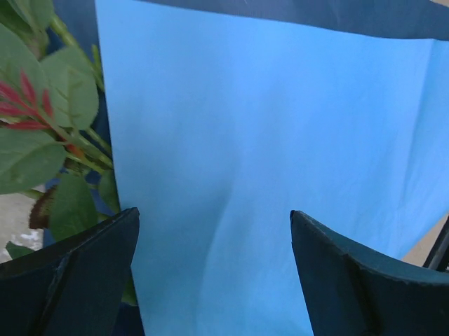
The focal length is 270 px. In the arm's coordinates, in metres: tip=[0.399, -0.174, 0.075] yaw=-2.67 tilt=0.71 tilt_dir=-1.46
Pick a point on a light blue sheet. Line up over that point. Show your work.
Light blue sheet: at (247, 120)
Going straight down, the gripper lands at: (198, 196)
Error right in the image ≈ 0.039 m
Error up in the image ≈ 0.050 m
Image right, in the arm's axes = (cos(yaw), sin(yaw)) = (cos(-2.67), sin(-2.67)) = (-0.891, -0.454)
Image up, in the arm's axes = (-sin(yaw), cos(yaw)) = (0.454, -0.891)
Move = error right × image right + error up × image up = 0.039 × (-0.891, -0.454) + 0.050 × (0.454, -0.891) = (-0.012, -0.062) m
New position = tip + move = (0.399, -0.174) + (-0.012, -0.062) = (0.387, -0.236) m
Length of the move = √((-0.012)² + (-0.062)²) = 0.063 m
Already lined up (within 0.02 m)? 0.063 ≥ 0.02, so no
